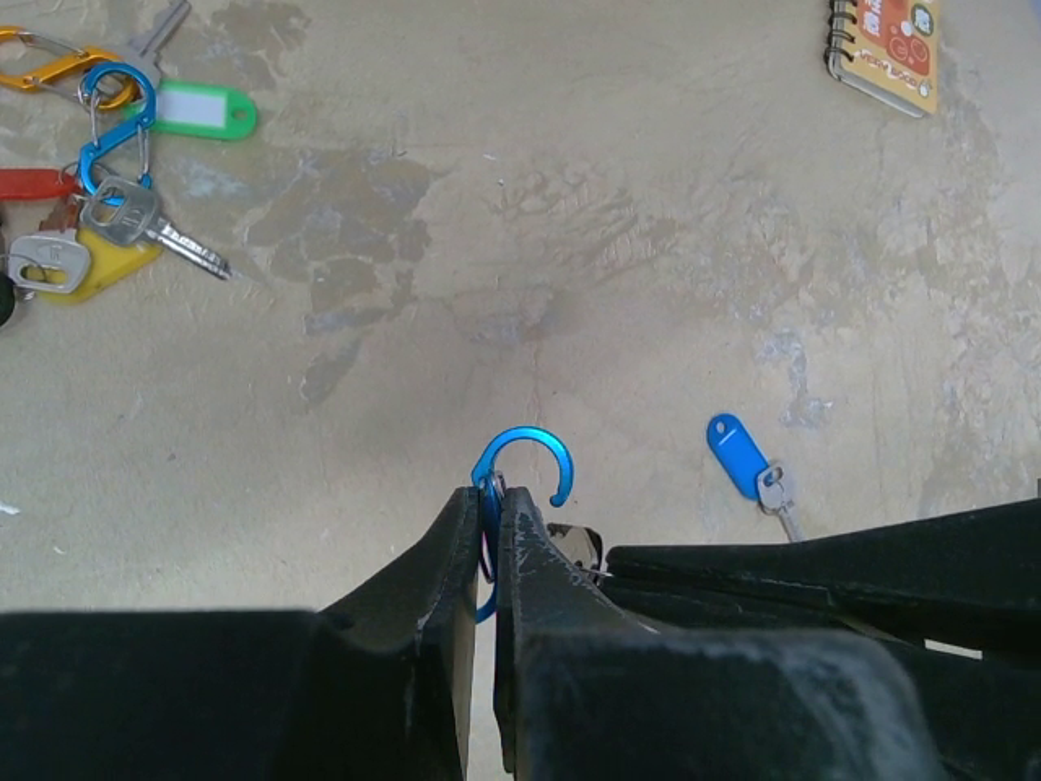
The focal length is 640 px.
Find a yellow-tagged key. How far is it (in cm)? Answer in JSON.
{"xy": [114, 264], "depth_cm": 23.3}
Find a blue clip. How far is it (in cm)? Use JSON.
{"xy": [482, 475], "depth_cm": 14.9}
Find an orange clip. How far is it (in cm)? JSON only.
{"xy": [70, 61], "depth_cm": 23.2}
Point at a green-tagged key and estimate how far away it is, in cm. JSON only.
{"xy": [192, 109], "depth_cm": 24.8}
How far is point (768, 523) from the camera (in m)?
0.323
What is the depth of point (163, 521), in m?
0.231
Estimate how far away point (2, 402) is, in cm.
21.8
